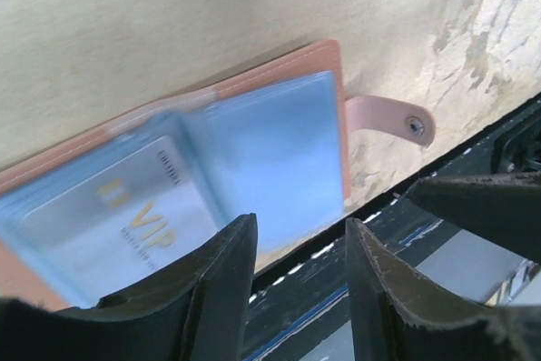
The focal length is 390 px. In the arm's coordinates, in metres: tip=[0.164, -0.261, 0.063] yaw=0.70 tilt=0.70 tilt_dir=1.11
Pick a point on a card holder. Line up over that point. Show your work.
Card holder: pixel (260, 126)
Spot straight below the gripper: (242, 169)
Offset right in the picture ≈ 0.008 m
Offset up in the picture ≈ 0.022 m
Picture right, in the arm's axes = (cos(yaw), sin(yaw)) = (cos(0.70), sin(0.70)) = (0.765, 0.644)
Picture up, in the arm's axes = (-sin(yaw), cos(yaw)) = (-0.644, 0.765)
Move = offset right × picture right + offset up × picture up = 0.008 × (0.765, 0.644) + 0.022 × (-0.644, 0.765) = (-0.008, 0.022) m
Goal = tip + move = (0.164, -0.261) + (-0.008, 0.022) = (0.156, -0.239) m
Distance to move = √((-0.008)² + 0.022²) = 0.023 m
Already lined up (within 0.02 m)? 0.023 ≥ 0.02, so no
